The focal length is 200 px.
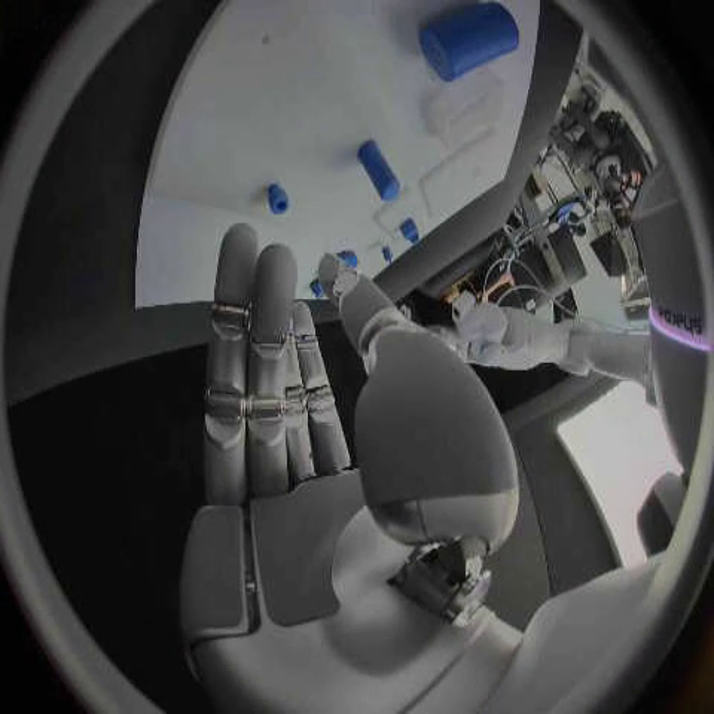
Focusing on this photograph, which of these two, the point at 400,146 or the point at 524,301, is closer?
the point at 400,146

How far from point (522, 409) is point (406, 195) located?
120.42 inches

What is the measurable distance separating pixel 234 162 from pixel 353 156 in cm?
9.2

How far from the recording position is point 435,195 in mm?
230

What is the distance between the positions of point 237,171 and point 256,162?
0.013 m

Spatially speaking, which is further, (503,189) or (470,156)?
(503,189)

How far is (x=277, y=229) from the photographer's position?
0.166 meters

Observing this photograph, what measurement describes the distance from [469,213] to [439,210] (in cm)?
14.8

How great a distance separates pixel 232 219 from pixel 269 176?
0.131 feet

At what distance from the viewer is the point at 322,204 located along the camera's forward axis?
167 millimetres

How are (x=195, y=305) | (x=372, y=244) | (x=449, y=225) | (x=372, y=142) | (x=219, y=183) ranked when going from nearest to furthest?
(x=219, y=183) → (x=372, y=142) → (x=195, y=305) → (x=372, y=244) → (x=449, y=225)

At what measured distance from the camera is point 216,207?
4.22 inches

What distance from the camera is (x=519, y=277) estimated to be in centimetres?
104.3

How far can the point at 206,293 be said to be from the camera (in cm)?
17.6

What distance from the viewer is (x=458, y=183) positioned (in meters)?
0.224

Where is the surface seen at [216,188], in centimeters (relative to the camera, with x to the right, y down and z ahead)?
(-8.9, -8.7, 9.5)

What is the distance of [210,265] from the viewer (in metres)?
0.150

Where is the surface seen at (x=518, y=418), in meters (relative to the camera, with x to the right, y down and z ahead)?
(2.213, 0.685, 2.107)

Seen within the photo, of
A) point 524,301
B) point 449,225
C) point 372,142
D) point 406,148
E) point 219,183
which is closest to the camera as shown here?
point 219,183

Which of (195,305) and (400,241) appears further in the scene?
(400,241)

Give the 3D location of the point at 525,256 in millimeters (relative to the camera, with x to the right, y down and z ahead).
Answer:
(1135, -519, 972)

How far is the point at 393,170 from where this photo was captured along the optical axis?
0.167 metres

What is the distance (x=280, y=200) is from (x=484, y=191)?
1.196 ft
